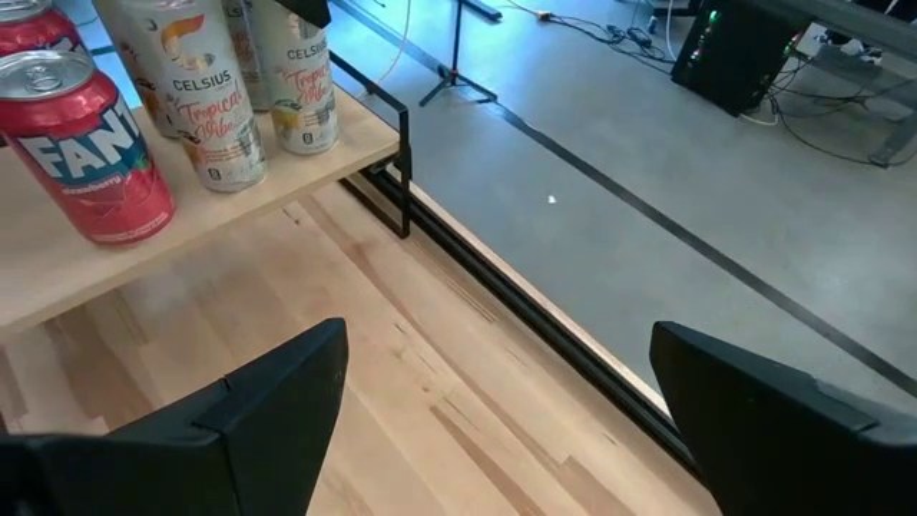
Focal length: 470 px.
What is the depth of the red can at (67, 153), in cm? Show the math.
True size ≈ 6.7 cm
Endpoints: (36, 178), (126, 108)
Size in the image = √((126 − 36)² + (178 − 108)²) = 114 px
Depth = focal length × true size / size in the image = 470 × 6.7 / 114 = 27.6 cm
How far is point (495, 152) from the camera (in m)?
2.110
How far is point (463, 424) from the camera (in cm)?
42.9
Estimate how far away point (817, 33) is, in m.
2.822
